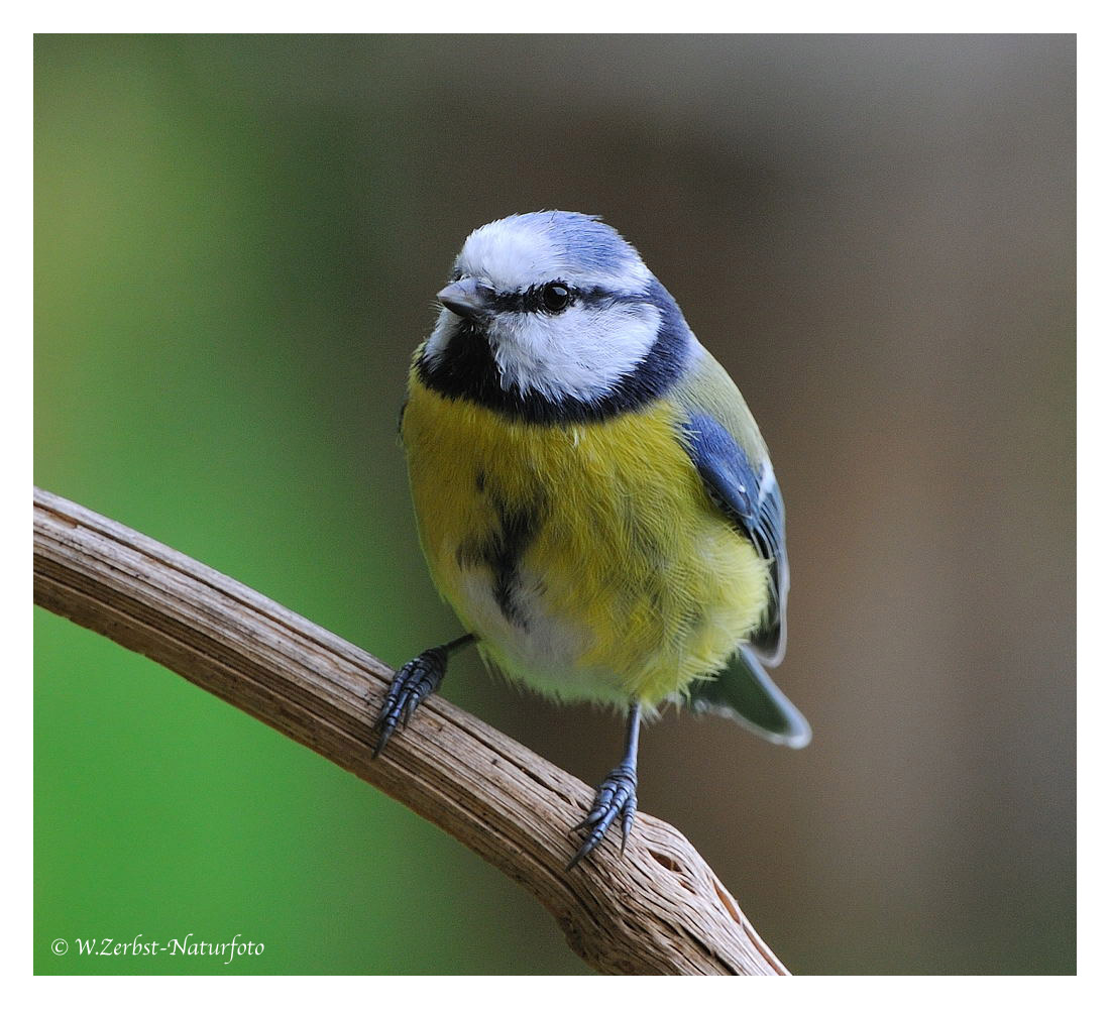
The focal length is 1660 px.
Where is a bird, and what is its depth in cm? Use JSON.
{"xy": [591, 495], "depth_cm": 21.0}
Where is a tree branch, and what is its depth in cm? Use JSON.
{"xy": [418, 761], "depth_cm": 21.5}
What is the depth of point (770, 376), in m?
0.253
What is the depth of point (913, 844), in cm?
25.0
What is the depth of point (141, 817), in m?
0.230
